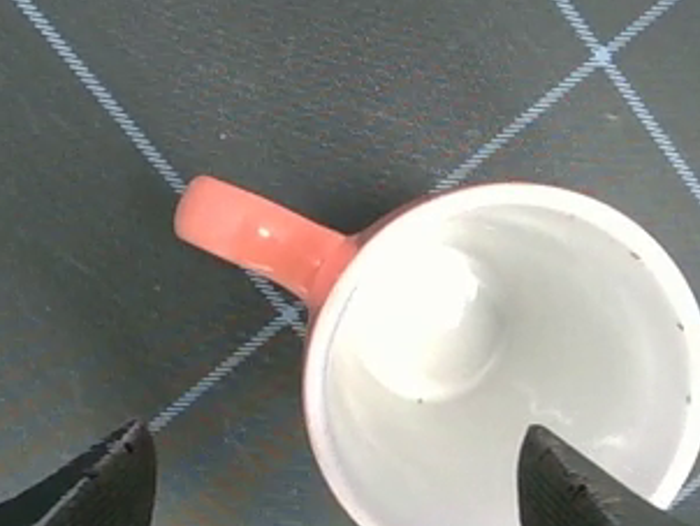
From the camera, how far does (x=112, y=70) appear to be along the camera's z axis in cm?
22.9

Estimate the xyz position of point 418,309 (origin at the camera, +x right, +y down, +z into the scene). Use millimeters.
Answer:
(17, 12, 231)

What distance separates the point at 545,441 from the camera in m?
0.140

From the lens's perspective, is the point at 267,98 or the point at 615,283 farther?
the point at 267,98

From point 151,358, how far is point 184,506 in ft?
0.133

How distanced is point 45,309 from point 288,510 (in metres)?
0.082

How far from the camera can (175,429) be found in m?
0.235

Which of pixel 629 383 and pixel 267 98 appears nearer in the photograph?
pixel 629 383

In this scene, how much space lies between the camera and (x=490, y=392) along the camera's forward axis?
22.6cm

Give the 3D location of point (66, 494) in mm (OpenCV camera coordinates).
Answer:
(-35, 29, 111)

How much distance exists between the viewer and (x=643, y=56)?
24.0cm

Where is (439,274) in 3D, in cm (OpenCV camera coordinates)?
(2.3, 0.3, 23.1)

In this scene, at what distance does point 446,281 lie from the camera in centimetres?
23.1

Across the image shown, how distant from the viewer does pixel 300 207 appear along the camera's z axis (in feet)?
0.771

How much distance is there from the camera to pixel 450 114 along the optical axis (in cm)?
23.6

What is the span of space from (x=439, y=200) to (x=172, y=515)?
0.131 metres

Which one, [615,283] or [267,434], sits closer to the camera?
[615,283]

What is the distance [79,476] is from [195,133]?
128 millimetres

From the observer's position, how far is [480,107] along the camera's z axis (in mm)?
237

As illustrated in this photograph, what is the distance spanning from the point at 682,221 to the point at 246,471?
13.4cm
